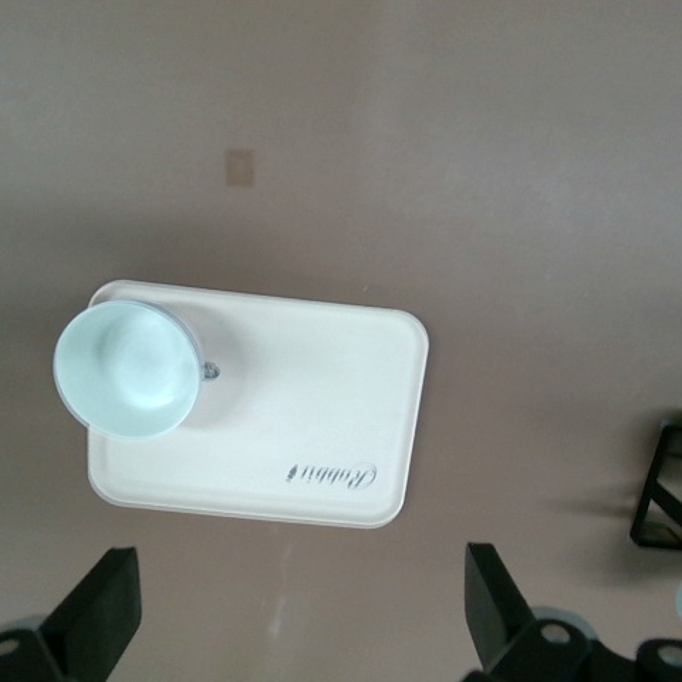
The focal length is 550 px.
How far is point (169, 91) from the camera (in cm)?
45.1
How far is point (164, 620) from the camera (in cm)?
58.8
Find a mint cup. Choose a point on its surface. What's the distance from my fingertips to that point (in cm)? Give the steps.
Where the fingertips would meet: pixel (305, 555), depth ≈ 16.4 cm
Mint cup: pixel (131, 368), depth ≈ 49.7 cm
Ahead = object depth − fingertip depth = 49.7 − 16.4 = 33.3 cm
Right of the fingertips ≈ -17.8 cm
Down from the fingertips ≈ -4.3 cm
Total distance = √(ahead² + right² + down²) = √(33.3² + (-17.8)² + (-4.3)²) = 38.0 cm
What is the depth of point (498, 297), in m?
0.500
